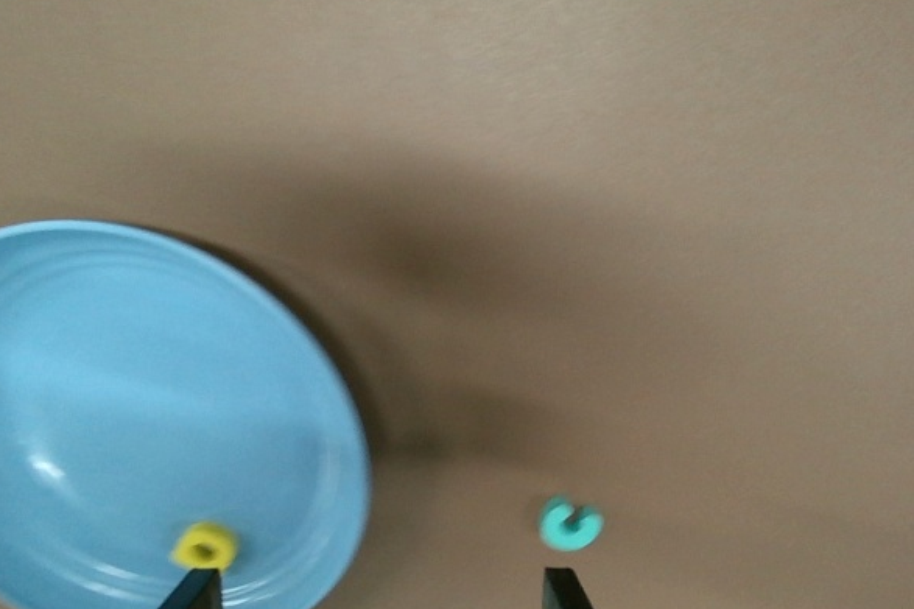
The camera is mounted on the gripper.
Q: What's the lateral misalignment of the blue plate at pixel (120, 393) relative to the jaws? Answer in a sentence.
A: The arm's lateral step to align the jaws with the blue plate at pixel (120, 393) is 11.6 cm to the left.
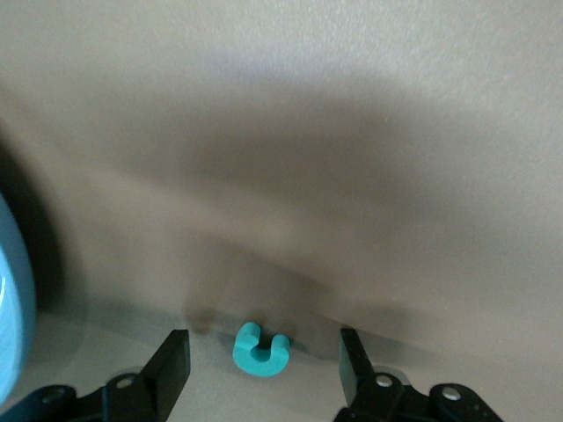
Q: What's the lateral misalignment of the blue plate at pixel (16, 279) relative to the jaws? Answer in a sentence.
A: The arm's lateral step to align the jaws with the blue plate at pixel (16, 279) is 8.4 cm to the left.
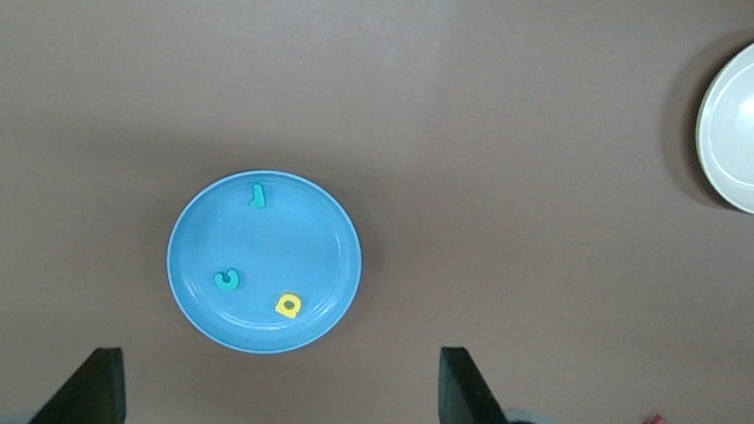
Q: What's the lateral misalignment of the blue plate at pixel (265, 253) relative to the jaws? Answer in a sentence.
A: The arm's lateral step to align the jaws with the blue plate at pixel (265, 253) is 4.5 cm to the left.
